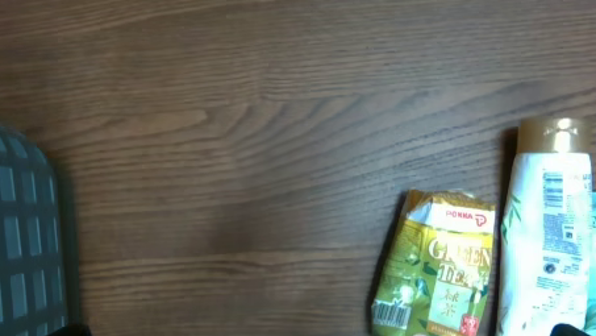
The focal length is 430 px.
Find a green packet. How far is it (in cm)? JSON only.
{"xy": [429, 305], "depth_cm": 31.1}
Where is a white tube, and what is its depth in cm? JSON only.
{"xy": [545, 228], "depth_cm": 30.9}
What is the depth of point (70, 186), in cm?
36.8
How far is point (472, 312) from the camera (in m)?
0.30
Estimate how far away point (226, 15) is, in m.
0.37
